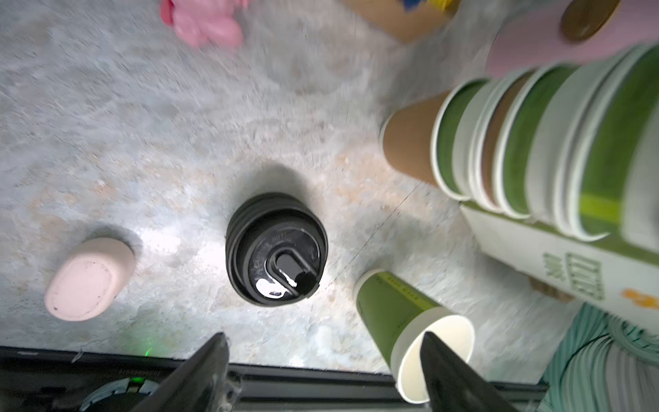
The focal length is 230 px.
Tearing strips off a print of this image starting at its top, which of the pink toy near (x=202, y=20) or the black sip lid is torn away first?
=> the pink toy
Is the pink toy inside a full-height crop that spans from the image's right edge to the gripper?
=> no
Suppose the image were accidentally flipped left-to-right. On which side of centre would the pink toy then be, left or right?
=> right
